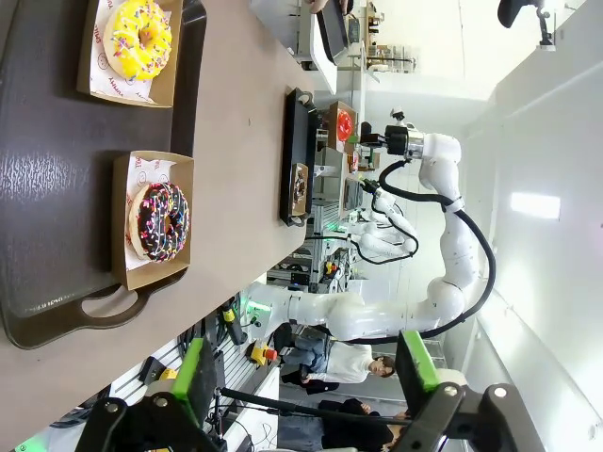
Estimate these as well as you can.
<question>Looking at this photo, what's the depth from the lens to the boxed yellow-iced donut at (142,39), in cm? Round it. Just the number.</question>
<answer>29</answer>
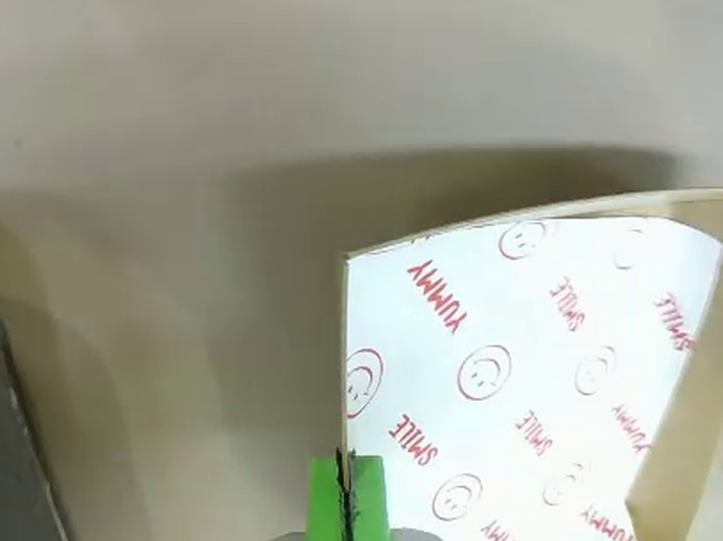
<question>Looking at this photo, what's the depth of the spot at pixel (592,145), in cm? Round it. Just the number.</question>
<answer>18</answer>
